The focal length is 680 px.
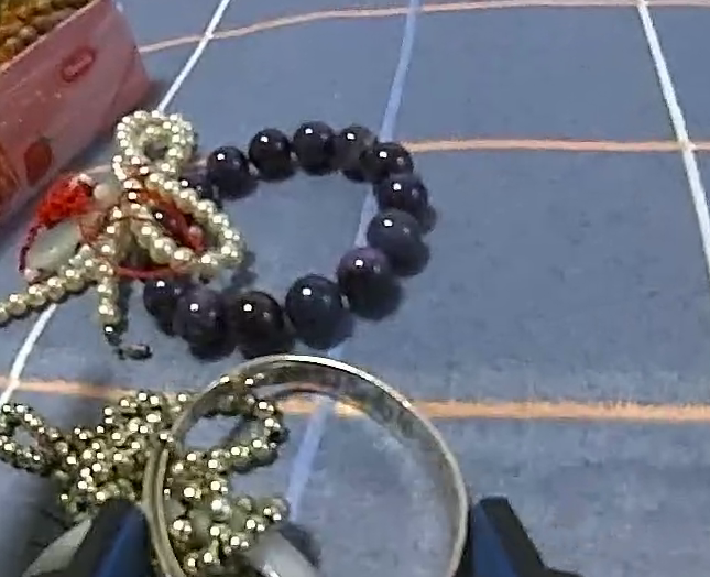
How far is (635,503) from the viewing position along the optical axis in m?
0.118

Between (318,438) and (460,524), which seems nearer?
(460,524)

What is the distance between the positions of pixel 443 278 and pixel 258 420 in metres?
0.056

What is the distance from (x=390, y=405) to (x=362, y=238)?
55 millimetres

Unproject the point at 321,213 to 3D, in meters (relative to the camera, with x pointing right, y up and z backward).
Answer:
(-0.009, 0.021, -0.189)

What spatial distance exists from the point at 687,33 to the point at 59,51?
0.226 meters

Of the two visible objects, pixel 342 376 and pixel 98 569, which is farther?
pixel 342 376

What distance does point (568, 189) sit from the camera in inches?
6.93

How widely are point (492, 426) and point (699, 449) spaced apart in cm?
4.4

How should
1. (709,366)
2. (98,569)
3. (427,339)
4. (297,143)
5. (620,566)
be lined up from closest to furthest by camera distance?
(98,569), (620,566), (709,366), (427,339), (297,143)

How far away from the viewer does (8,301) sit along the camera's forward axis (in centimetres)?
18.6

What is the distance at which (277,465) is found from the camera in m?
0.140

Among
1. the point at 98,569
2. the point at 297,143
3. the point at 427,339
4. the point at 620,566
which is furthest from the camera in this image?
the point at 297,143

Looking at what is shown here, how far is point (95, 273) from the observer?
7.16 inches

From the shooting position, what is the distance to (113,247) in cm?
18.1

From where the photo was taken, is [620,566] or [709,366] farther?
[709,366]

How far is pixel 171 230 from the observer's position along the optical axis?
183 mm

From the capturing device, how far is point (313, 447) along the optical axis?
141 mm

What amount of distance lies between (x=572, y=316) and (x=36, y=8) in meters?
0.212

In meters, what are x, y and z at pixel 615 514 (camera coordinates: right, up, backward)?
(0.051, -0.042, -0.117)

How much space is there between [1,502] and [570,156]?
17.8cm

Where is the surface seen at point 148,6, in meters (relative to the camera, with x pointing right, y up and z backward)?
(-0.102, 0.145, -0.311)

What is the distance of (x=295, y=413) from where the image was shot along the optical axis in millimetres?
148
